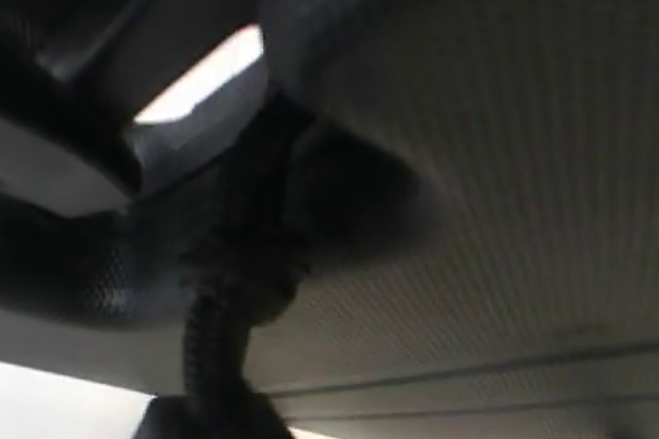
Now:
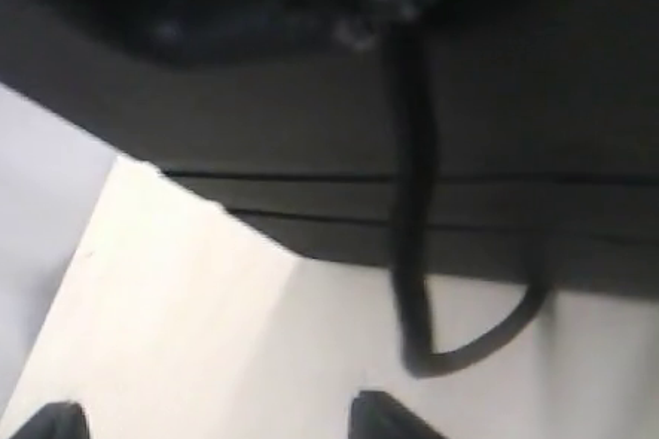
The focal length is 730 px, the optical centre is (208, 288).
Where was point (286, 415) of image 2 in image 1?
out of view
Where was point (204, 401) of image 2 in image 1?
out of view
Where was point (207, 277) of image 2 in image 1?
out of view
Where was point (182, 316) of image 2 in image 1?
out of view
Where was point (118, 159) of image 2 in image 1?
hidden
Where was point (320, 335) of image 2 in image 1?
out of view
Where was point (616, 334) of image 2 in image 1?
out of view
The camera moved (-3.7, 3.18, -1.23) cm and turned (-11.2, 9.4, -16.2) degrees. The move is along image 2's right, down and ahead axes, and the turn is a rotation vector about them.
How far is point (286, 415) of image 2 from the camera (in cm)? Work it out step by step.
Match in image 1: out of view, so can't triangulate
Estimated depth ≈ 34.1 cm
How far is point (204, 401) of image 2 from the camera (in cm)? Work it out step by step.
Match in image 1: out of view, so can't triangulate
Estimated depth ≈ 38.3 cm
